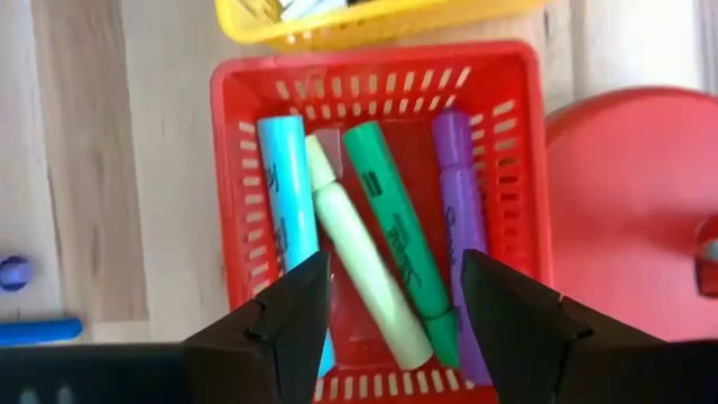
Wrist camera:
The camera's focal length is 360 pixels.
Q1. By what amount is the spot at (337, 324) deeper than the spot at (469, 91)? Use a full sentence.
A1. Along the optical axis, the spot at (337, 324) is offset behind the spot at (469, 91) by 3.0 cm.

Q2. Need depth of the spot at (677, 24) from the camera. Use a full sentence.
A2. Measured from the camera, the spot at (677, 24) is 18.0 cm away.

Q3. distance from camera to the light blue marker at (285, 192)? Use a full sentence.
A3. The range from the camera to the light blue marker at (285, 192) is 14.8 cm.

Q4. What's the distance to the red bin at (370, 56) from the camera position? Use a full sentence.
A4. Measured from the camera, the red bin at (370, 56) is 12.3 cm away.

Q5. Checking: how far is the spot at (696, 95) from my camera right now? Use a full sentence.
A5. Judging by eye, the spot at (696, 95) is 15.7 cm from the camera.

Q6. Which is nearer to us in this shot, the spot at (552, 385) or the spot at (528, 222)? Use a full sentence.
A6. Checking the spot at (552, 385) against the spot at (528, 222), the one with less depth is the spot at (552, 385).

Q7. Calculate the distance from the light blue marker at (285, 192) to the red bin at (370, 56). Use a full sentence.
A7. Between the light blue marker at (285, 192) and the red bin at (370, 56), the distance is 6.2 cm.

